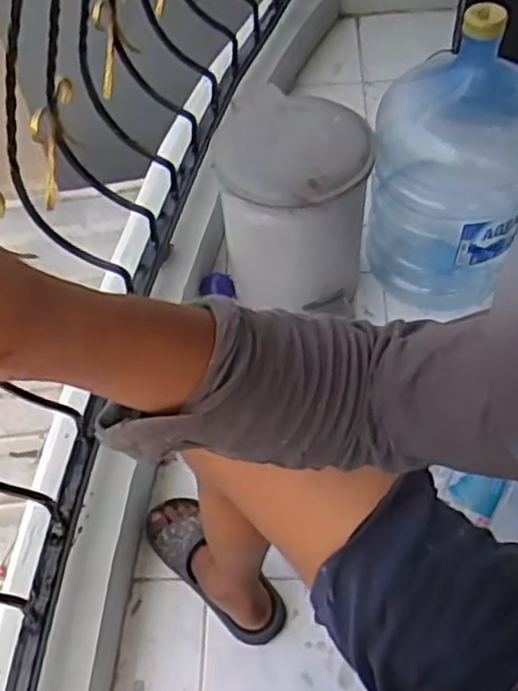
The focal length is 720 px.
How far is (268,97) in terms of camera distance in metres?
1.178

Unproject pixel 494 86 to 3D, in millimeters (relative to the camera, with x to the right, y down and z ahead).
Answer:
(355, -388, 1132)

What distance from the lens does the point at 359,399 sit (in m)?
0.424

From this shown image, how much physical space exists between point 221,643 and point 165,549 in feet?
0.510

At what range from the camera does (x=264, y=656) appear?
3.199 feet

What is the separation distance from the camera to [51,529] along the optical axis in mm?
916

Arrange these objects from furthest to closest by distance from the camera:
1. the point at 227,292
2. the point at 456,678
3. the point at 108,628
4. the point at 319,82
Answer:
the point at 319,82 > the point at 227,292 > the point at 108,628 > the point at 456,678

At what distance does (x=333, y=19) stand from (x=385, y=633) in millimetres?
1637

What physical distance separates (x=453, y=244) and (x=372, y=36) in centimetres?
90.4

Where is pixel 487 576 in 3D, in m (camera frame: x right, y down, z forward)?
(0.180, 0.184, 0.567)

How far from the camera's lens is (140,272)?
129.1 centimetres

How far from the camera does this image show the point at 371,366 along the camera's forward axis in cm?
42.5

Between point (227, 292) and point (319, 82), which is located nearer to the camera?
point (227, 292)

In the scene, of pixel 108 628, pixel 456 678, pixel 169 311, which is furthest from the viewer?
pixel 108 628

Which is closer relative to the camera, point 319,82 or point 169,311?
point 169,311

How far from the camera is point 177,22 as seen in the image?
1.537 m

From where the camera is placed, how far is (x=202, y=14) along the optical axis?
1.550 m

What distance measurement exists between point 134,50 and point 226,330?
110.2 cm

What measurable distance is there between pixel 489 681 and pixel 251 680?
52.7cm

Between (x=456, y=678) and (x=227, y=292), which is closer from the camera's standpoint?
(x=456, y=678)

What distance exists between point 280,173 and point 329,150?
0.320ft

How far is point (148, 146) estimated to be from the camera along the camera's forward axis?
140.0 cm

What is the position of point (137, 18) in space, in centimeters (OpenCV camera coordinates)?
(-21.3, -56.2, 128.3)
